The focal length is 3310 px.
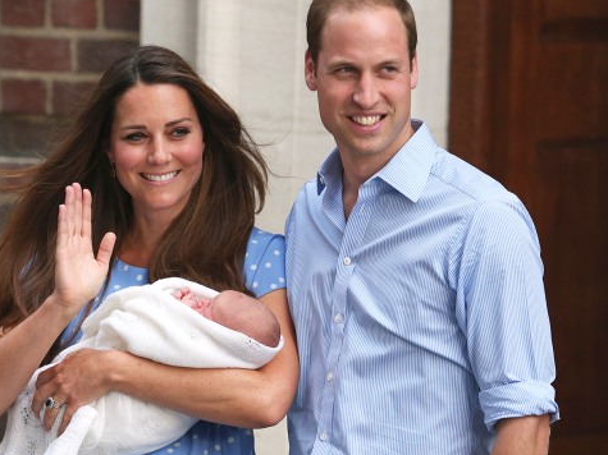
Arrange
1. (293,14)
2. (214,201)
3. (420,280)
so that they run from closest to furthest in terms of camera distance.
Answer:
(420,280) → (214,201) → (293,14)

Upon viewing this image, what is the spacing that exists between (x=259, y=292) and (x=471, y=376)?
801 mm

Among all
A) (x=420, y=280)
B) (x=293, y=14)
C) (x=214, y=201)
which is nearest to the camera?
(x=420, y=280)

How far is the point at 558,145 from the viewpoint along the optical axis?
928 centimetres

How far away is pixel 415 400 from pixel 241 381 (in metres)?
0.47

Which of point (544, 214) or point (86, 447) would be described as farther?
point (544, 214)

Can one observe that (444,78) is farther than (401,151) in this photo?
Yes

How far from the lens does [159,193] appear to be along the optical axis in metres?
6.18

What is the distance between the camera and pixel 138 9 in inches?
353

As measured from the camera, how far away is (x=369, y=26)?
5.48 m

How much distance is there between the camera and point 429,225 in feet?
17.9

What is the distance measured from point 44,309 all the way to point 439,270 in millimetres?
870

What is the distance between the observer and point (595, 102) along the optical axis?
30.8 feet

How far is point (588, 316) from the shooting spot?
373 inches

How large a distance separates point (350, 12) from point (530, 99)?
365cm

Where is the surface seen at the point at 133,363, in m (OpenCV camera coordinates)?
(-0.30, 0.24, 5.87)

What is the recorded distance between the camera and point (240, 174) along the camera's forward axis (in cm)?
647

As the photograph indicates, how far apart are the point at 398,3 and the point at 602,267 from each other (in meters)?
4.03

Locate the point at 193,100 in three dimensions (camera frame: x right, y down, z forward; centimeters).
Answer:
(-21, -24, 629)

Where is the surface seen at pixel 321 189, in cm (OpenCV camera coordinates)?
(3, -7, 605)

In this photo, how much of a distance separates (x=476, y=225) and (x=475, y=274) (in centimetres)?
8

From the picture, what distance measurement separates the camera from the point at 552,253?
9.34m
